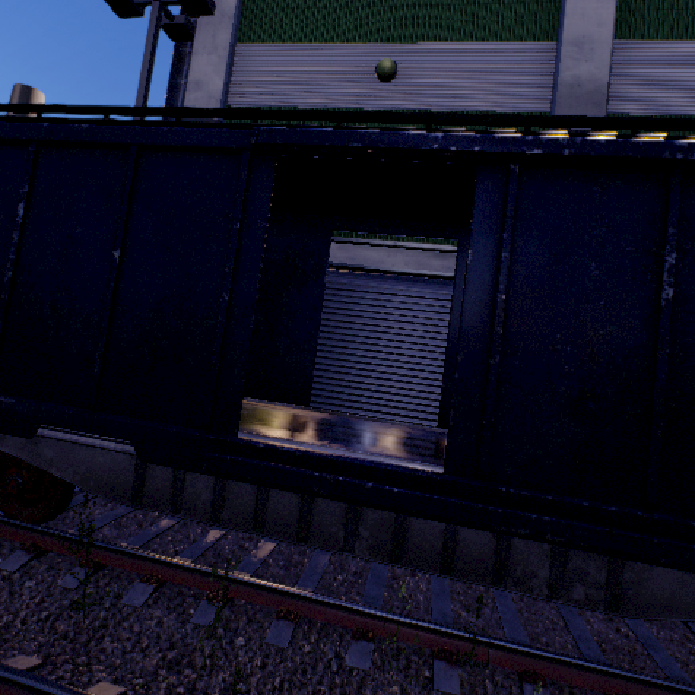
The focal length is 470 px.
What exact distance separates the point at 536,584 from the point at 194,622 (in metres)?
3.17

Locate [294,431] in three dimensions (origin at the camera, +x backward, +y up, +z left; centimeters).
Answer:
(-554, -96, 63)

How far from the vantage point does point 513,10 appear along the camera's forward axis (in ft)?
30.5

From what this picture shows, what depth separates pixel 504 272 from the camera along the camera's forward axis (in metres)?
4.26

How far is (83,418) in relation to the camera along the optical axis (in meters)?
4.96

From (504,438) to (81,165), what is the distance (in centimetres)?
535

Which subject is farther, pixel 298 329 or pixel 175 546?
pixel 298 329

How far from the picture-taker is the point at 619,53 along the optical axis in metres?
8.95

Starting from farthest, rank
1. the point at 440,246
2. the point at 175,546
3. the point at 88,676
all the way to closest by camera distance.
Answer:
the point at 440,246, the point at 175,546, the point at 88,676

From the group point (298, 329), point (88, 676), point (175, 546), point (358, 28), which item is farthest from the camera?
point (358, 28)

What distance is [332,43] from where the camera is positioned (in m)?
9.92

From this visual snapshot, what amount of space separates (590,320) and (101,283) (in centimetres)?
493

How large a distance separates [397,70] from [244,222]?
7.13 metres

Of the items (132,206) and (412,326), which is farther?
(412,326)

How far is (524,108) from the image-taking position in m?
9.23

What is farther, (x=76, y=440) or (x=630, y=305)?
(x=76, y=440)

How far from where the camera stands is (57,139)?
5075 millimetres

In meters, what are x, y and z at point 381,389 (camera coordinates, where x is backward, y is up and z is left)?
(-9.84, -0.82, -0.70)

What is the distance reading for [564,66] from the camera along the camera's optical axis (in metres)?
8.91

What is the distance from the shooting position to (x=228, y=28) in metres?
10.1

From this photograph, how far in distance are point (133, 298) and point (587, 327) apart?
450 cm

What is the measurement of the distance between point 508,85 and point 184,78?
789 cm

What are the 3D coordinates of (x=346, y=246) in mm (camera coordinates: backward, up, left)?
(-9780, 2187, 26)
